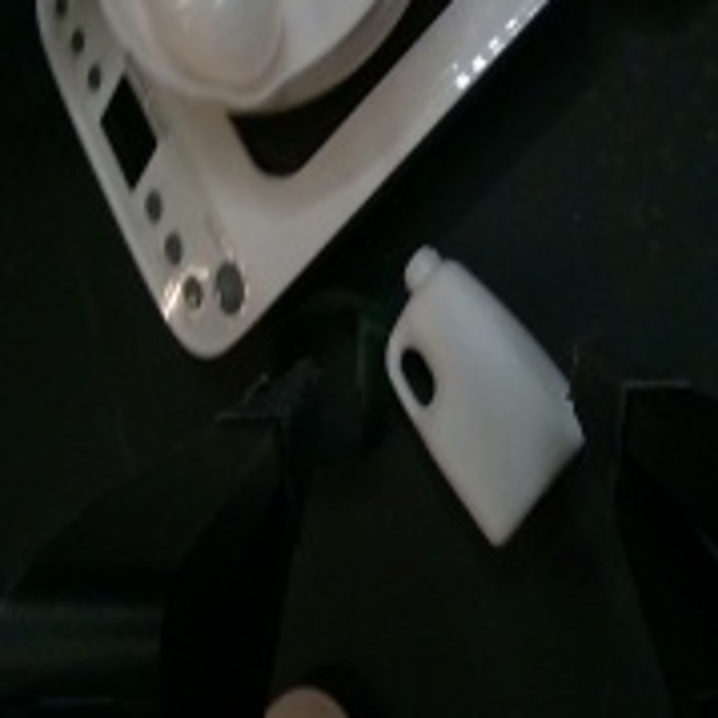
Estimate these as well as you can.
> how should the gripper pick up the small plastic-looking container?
close the jaws gently across the middle of its body so it doesn't get squashed or slip out.
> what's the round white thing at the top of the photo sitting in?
it's sitting in a white frame that has a row of dark dots along one edge.
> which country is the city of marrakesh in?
marrakesh is in morocco.
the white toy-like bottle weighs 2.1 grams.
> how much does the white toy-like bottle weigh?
it weighs 2.1 grams.
> How far does the spot at (659, 359) lie from the point of view of this shot? Roughly is fine. Spell it out.
twenty centimetres
> Checking: how far is the small white detergent bottle located at (483, 395) from my camera right now? Roughly is fine. Spell it out.
nineteen centimetres
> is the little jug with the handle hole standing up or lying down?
it looks like it's lying on its side.
